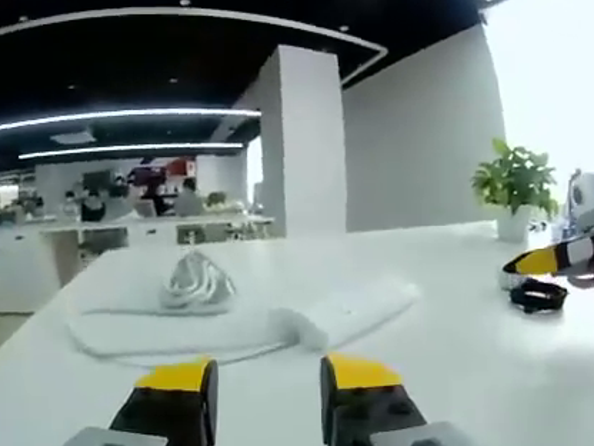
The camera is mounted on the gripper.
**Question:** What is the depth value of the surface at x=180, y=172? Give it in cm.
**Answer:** 428.4 centimeters.

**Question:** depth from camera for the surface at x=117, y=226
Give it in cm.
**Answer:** It's roughly 197.9 centimeters from the lens.

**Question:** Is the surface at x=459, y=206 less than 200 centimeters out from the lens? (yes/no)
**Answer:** No.

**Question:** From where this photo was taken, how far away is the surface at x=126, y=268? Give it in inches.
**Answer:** It's roughly 23.9 inches from the lens.

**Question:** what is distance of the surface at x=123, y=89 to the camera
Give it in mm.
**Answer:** Roughly 3240 millimeters.

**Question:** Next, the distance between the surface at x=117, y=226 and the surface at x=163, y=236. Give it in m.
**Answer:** Roughly 0.372 meters.

